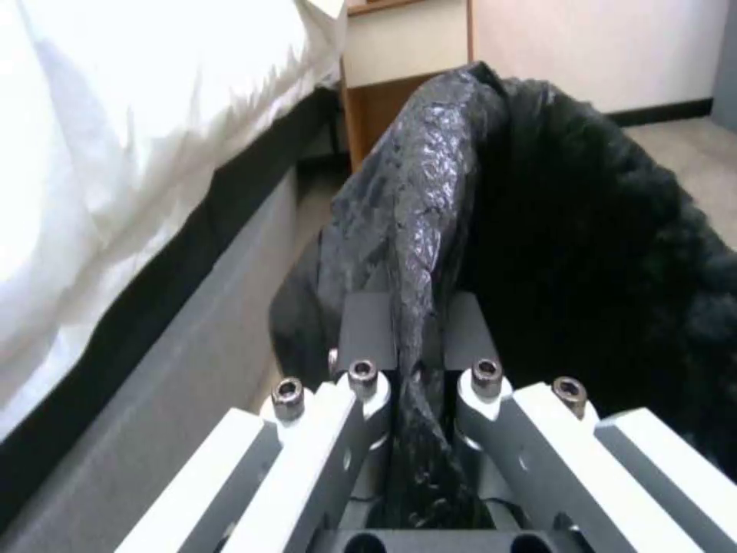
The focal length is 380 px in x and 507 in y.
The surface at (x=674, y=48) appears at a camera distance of 127.4 centimeters.
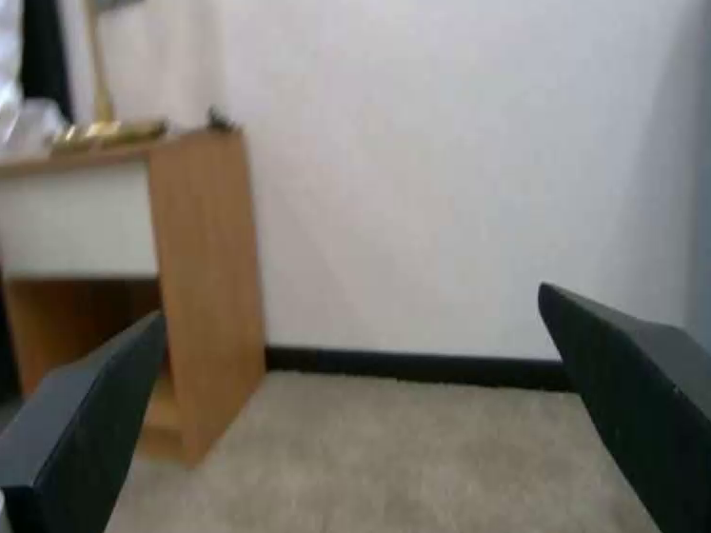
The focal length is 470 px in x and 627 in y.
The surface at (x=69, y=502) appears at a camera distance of 7.7 centimeters.
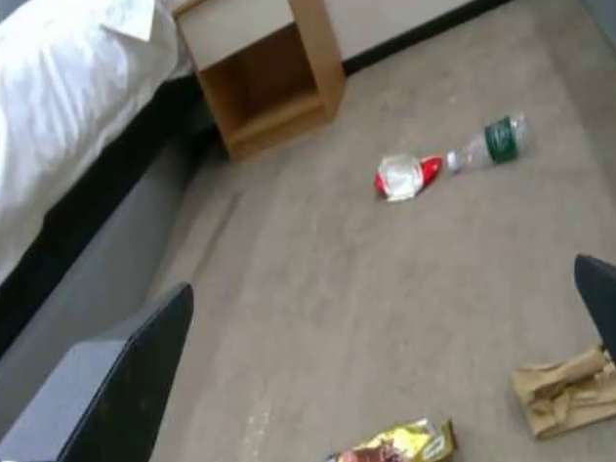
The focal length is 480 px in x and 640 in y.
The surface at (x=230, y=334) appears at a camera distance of 104.0 centimeters.
